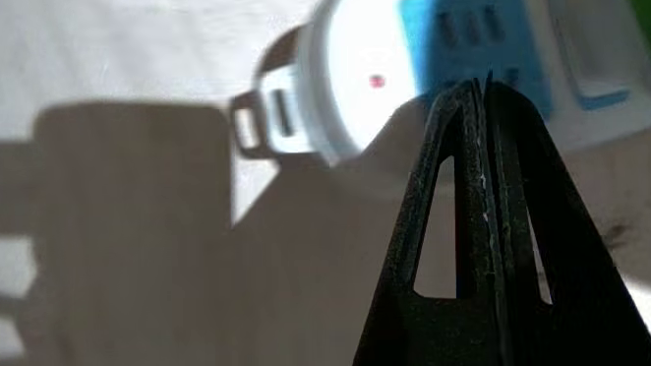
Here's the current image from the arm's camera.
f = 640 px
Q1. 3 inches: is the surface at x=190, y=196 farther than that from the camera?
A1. yes

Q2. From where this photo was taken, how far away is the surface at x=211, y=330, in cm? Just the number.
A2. 21

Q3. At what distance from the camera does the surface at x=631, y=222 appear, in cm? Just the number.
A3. 25

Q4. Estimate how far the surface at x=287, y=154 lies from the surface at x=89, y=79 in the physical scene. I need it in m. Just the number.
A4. 0.06

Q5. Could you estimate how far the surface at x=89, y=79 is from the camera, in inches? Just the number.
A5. 8

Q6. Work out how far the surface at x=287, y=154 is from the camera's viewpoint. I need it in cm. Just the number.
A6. 21

